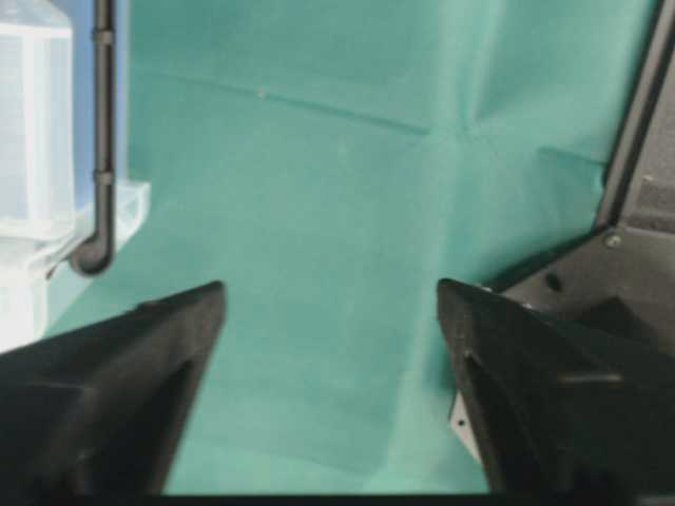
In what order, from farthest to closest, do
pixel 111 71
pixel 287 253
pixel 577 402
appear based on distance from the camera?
pixel 287 253, pixel 111 71, pixel 577 402

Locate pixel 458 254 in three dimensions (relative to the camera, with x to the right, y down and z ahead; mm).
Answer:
(76, -5, 416)

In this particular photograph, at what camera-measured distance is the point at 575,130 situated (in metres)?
0.387

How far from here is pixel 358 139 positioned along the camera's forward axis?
393mm

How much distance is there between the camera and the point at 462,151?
1.291 ft

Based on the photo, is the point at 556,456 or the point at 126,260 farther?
the point at 126,260

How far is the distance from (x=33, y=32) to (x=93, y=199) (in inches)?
4.00

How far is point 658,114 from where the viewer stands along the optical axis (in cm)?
38.1

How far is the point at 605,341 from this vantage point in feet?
0.347

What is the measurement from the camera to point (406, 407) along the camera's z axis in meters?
0.455

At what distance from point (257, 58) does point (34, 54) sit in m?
0.170

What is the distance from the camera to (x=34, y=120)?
233mm

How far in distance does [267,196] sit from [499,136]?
0.139 meters

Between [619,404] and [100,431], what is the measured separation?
0.225ft

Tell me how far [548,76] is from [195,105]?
0.198 meters

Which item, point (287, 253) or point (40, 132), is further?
point (287, 253)

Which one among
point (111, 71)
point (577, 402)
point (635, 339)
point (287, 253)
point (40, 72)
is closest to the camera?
point (577, 402)

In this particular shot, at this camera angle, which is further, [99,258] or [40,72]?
[99,258]

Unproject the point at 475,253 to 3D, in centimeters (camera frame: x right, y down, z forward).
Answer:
(8.6, -0.5, 41.5)

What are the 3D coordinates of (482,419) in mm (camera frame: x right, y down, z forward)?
(28, 30, 130)

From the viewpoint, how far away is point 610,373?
0.302 feet

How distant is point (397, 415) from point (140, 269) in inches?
7.57

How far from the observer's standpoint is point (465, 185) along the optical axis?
0.401 metres
